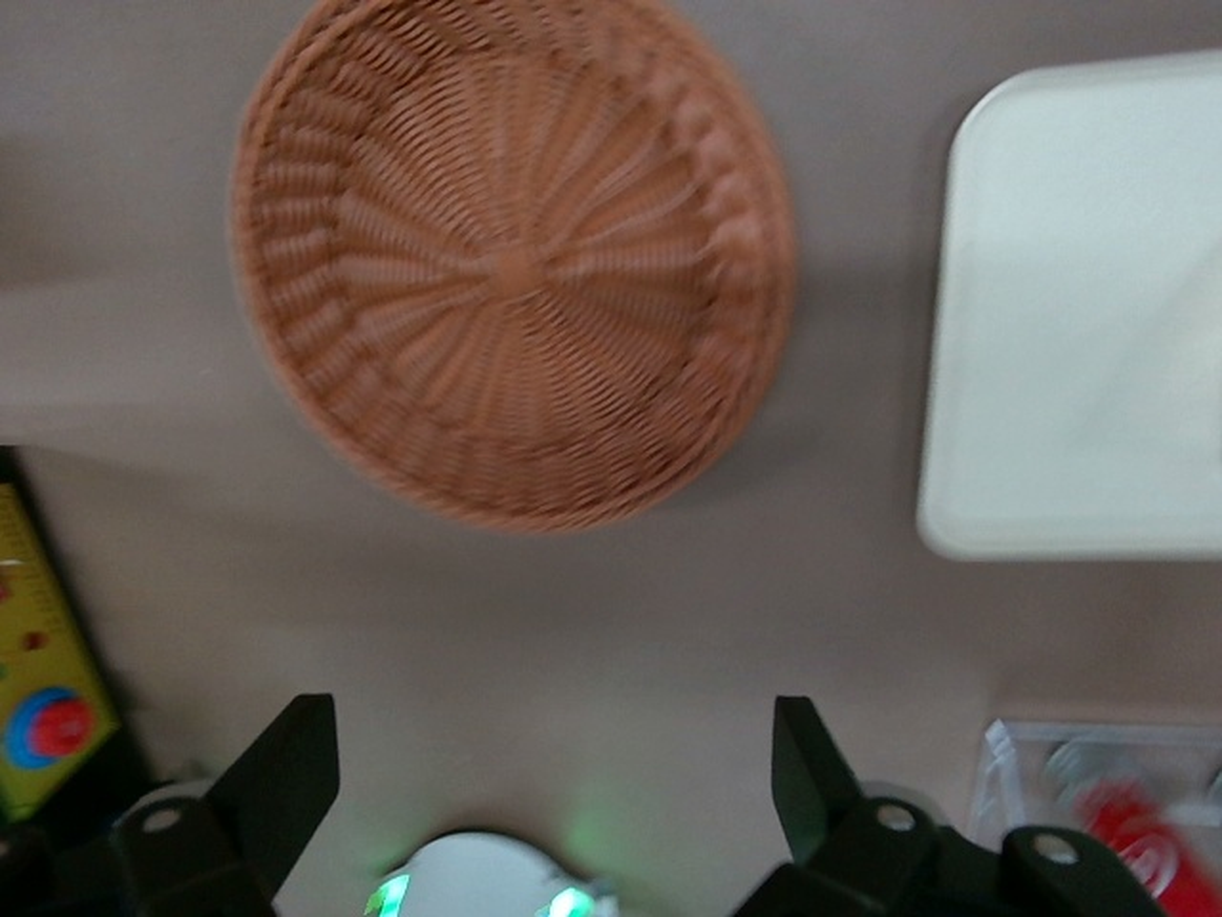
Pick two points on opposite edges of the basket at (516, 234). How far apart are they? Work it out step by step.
Physical size ≈ 28.7 cm
Edges: (237, 265), (793, 265)
Size in pixels = 793 − 237 = 556 px
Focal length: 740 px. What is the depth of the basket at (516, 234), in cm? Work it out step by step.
Depth = focal length × physical size ÷ size in pixels = 740 × 28.7 ÷ 556 = 38.2 cm
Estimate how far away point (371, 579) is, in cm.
54.0
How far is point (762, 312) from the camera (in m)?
0.36
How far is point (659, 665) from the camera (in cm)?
53.7
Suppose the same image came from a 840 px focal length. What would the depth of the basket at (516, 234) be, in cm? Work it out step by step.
Depth = focal length × physical size ÷ size in pixels = 840 × 28.7 ÷ 556 = 43.4 cm
